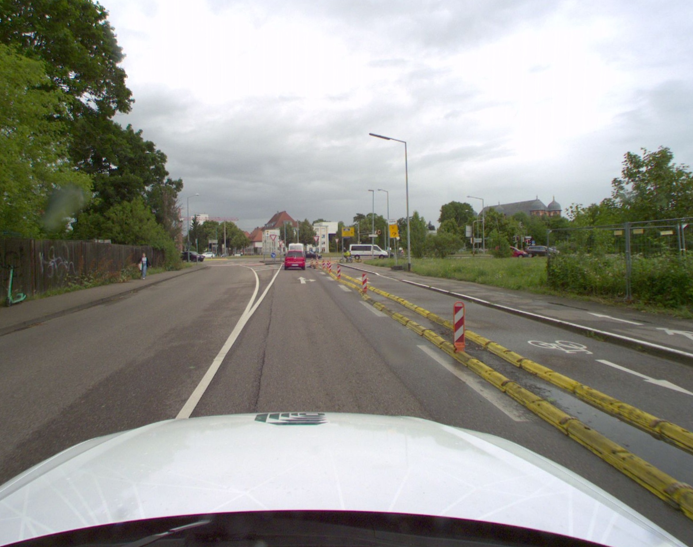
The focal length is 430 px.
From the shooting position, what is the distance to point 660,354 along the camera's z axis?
6902mm

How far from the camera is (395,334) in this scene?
7.99m

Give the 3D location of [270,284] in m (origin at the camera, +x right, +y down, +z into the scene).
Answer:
(-3.54, 0.47, 18.68)

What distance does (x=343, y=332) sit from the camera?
8053mm

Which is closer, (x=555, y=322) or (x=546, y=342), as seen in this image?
(x=546, y=342)

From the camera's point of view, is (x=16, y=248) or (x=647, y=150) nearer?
(x=16, y=248)

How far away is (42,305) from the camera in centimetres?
1161

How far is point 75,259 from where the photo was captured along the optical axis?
16828mm

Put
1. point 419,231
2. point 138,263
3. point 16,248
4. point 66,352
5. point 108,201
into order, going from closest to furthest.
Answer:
point 66,352
point 16,248
point 138,263
point 108,201
point 419,231

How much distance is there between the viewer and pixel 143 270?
23.3 m

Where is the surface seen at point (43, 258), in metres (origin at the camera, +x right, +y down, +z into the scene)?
(-11.19, -0.50, 14.19)

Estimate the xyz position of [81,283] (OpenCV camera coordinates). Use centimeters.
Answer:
(-1144, 47, 1687)

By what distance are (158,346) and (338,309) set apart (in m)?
5.31

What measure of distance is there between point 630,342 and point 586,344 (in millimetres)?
603

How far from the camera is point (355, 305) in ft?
38.5

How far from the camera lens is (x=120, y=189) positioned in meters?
38.5

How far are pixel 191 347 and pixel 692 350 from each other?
23.5ft

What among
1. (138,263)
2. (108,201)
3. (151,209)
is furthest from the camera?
(151,209)

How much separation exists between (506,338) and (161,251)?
106 feet

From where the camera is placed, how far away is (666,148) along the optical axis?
1869cm

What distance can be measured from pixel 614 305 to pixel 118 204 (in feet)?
130

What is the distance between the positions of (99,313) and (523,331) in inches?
403

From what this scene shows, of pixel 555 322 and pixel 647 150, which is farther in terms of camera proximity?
pixel 647 150
